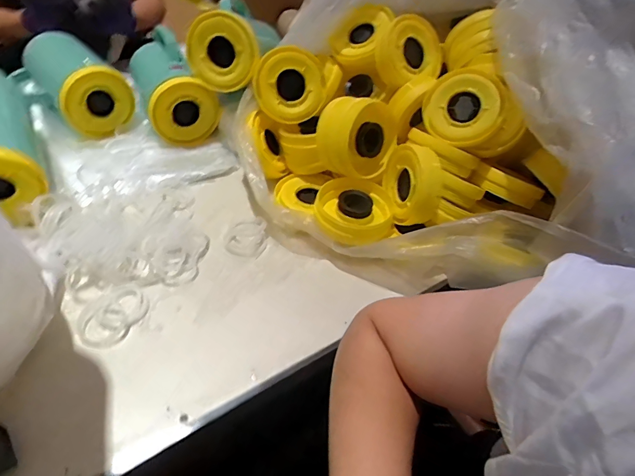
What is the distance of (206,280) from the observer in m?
0.65

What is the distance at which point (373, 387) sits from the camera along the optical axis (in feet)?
1.13

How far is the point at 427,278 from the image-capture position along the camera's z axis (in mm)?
684

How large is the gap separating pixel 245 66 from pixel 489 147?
0.48 m

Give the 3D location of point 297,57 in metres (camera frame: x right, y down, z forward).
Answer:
(-0.037, -0.334, 0.771)

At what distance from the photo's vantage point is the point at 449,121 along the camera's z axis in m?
0.75

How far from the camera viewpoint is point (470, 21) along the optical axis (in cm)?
94.0

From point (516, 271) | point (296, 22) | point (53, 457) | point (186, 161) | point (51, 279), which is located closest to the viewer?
point (53, 457)

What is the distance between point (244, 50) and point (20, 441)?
26.76 inches

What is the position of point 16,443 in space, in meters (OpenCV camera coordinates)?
(-0.327, 0.224, 0.452)

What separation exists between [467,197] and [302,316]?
1.193ft

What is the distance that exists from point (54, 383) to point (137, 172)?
394 millimetres

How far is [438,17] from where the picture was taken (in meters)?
1.05

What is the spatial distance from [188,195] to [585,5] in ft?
2.90

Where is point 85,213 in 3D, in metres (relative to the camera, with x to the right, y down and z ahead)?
(-0.355, -0.038, 0.635)

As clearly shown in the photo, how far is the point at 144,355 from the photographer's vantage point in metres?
0.55

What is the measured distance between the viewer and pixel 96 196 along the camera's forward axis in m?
0.73

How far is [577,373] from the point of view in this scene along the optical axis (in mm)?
214

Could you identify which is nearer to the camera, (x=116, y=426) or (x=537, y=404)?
(x=537, y=404)

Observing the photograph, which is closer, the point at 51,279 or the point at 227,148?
the point at 51,279

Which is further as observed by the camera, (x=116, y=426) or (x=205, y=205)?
(x=205, y=205)

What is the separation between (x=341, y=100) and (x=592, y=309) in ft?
1.97

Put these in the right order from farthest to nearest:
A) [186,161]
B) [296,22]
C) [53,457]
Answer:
[296,22] → [186,161] → [53,457]
